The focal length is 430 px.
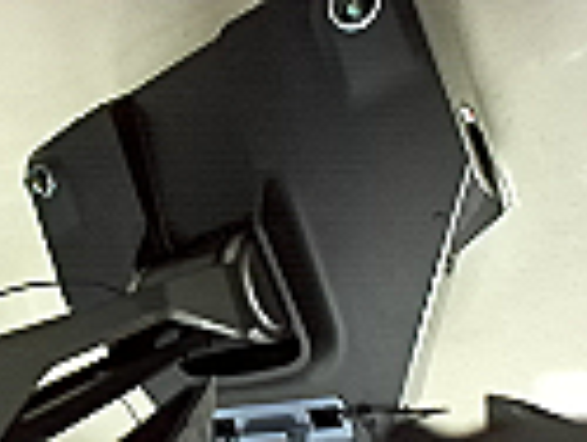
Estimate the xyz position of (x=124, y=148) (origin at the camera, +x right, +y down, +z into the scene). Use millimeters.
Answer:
(-240, -104, 598)

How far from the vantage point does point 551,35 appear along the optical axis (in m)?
0.60

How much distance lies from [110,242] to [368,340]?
0.40 m

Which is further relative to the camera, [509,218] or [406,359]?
[509,218]

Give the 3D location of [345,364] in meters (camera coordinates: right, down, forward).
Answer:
(0.058, 0.163, 0.483)

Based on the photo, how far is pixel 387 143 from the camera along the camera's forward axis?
0.44m

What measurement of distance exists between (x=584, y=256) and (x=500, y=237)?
12.1 centimetres

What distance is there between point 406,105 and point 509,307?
45.9cm

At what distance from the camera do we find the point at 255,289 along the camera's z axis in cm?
44.1

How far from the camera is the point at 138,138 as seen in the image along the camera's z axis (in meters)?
0.62

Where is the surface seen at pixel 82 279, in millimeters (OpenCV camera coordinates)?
(-331, 92, 657)

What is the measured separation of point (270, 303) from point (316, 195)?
0.423 ft

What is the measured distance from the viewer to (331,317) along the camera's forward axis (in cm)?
47.9

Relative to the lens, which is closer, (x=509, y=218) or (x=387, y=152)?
(x=387, y=152)

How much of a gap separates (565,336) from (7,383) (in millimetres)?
766

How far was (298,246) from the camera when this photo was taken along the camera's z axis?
484 millimetres

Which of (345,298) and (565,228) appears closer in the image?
(345,298)

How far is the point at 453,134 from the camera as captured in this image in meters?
0.42

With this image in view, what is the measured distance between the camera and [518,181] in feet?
2.17

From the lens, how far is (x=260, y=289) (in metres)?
0.45

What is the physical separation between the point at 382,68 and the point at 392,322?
265 mm
